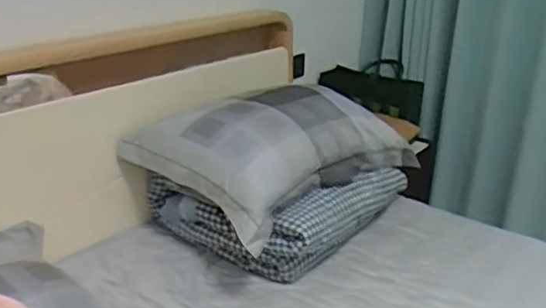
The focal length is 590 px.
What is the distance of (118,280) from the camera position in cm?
134.1

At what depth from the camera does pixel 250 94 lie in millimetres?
1812

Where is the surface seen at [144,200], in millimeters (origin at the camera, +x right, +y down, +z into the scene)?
(-360, 129, 1652)

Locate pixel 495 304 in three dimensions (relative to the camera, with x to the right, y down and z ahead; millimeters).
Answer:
(499, 338, 1329)

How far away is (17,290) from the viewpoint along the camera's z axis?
1.053 m

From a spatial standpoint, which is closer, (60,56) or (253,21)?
(60,56)

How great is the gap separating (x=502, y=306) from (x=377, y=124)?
0.674 meters

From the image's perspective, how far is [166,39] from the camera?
5.816ft

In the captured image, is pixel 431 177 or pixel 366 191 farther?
pixel 431 177

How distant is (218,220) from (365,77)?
1312 mm

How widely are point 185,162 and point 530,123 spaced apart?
1.595 m

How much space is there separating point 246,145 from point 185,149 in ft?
0.538

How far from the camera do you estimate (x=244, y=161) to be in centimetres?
138.4

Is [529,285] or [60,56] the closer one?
[529,285]

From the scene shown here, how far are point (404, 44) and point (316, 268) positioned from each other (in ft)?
5.187

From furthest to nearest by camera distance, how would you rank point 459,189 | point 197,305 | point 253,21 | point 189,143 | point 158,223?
point 459,189 > point 253,21 > point 158,223 > point 189,143 > point 197,305

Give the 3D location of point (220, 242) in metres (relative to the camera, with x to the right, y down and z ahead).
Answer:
(-0.133, 0.222, 1.481)

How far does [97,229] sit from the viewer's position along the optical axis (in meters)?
1.730

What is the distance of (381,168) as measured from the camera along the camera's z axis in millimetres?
1721

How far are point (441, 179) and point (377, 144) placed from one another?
93.3 centimetres

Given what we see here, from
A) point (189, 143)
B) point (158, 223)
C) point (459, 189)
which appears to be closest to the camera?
point (189, 143)

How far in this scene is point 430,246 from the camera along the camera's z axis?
160.1cm

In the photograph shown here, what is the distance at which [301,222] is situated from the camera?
1354mm
